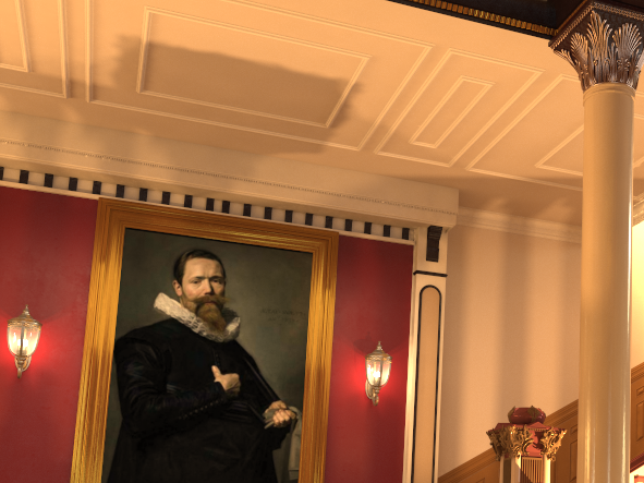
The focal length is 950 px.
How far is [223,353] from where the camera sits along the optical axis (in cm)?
1042

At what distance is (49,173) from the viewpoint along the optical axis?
1060 cm

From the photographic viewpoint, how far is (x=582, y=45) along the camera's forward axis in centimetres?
676

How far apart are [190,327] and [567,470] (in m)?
4.82

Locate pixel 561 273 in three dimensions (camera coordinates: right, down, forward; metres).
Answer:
(3.03, 0.36, 11.91)

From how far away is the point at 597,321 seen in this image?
610 cm

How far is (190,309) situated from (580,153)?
4426 mm

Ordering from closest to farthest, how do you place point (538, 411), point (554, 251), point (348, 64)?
point (538, 411) → point (348, 64) → point (554, 251)

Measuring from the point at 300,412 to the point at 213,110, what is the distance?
10.6 feet

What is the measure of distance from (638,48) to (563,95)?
2.17m

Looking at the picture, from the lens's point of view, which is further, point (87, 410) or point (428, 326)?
point (428, 326)

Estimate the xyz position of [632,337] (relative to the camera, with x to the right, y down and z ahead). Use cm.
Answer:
(401, 119, 1189)

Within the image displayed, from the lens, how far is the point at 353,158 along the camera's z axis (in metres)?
10.6

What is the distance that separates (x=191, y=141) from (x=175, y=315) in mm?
1818

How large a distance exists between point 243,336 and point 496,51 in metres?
4.17

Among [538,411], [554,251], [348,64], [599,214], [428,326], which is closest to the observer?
[599,214]

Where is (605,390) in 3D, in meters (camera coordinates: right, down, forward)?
(1.84, 0.95, 5.94)

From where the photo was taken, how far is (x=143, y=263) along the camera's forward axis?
10516 millimetres

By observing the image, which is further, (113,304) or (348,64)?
(113,304)

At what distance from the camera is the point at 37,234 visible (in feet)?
34.1

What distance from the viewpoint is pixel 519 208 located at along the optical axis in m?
11.6

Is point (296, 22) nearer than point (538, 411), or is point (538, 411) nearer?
point (538, 411)

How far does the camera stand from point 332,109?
9544mm
